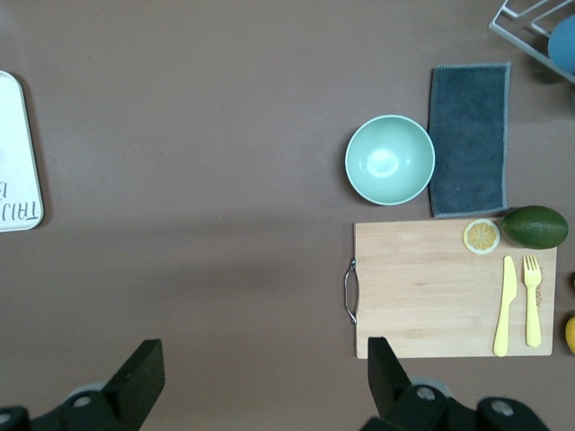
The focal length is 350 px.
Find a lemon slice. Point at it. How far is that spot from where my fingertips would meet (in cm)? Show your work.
Where the fingertips would meet: pixel (266, 343), depth ≈ 16.4 cm
Lemon slice: pixel (482, 235), depth ≈ 56.3 cm
Ahead = object depth - fingertip depth = 56.3 - 16.4 = 39.9 cm
Right of the fingertips ≈ 32.4 cm
Down from the fingertips ≈ -2.9 cm
Straight-line distance = √(ahead² + right² + down²) = √(39.9² + 32.4² + (-2.9)²) = 51.5 cm
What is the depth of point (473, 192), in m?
0.567
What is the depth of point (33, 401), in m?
0.644
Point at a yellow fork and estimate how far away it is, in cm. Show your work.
Position in the image: (532, 273)
Edges: (531, 255), (535, 346)
Span in pixels = √((535 - 531)² + (346 - 255)²) = 91 px
Physical span ≈ 15.8 cm
Depth = focal length × physical span / span in pixels = 350 × 15.8 / 91 = 60.8 cm
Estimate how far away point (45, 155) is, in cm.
59.1
